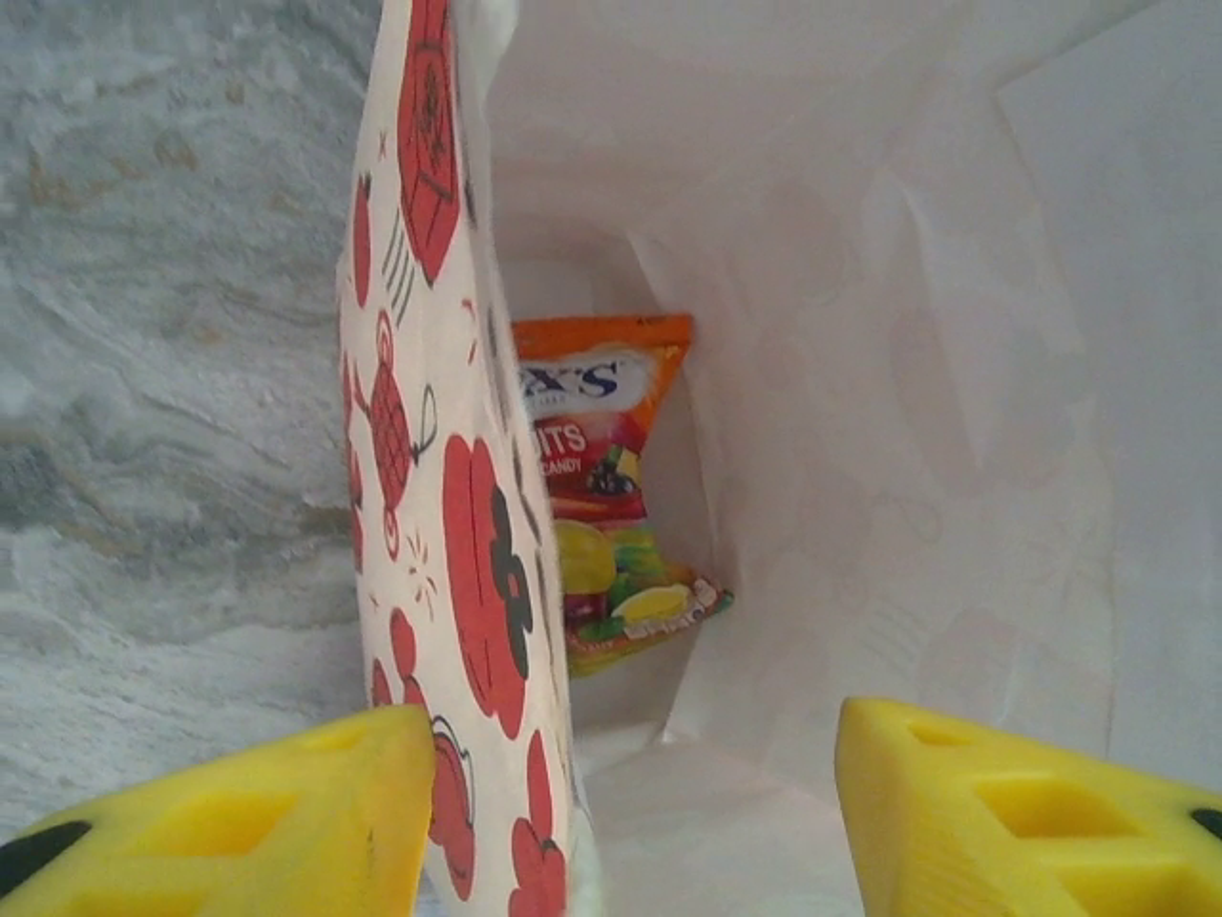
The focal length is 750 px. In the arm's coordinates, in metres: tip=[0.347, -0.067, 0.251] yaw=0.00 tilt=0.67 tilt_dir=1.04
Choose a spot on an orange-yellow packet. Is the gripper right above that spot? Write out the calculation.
Orange-yellow packet: pixel (596, 373)
Going straight down, the gripper lands at: (422, 607)
Offset right in the picture ≈ 0.057 m
Offset up in the picture ≈ 0.091 m
Picture right, in the arm's axes = (cos(yaw), sin(yaw)) = (cos(0.00), sin(0.00)) = (1.000, 0.000)
Picture up, in the arm's axes = (-sin(yaw), cos(yaw)) = (0.000, 1.000)
Move = offset right × picture right + offset up × picture up = 0.057 × (1.000, 0.000) + 0.091 × (0.000, 1.000) = (0.057, 0.091) m
Target = tip + move = (0.347, -0.067) + (0.057, 0.091) = (0.404, 0.024) m
Length of the move = √(0.057² + 0.091²) = 0.107 m
Lined up (within 0.02 m)? 0.107 ≥ 0.02, so no
